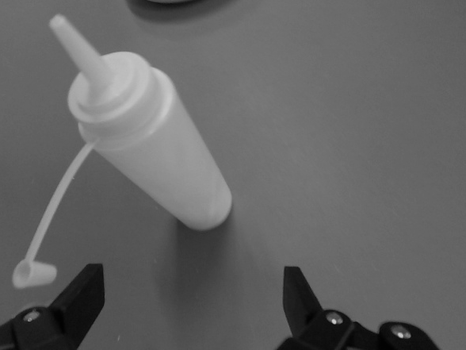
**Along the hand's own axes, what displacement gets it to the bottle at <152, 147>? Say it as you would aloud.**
left by two centimetres; up by seven centimetres; back by two centimetres

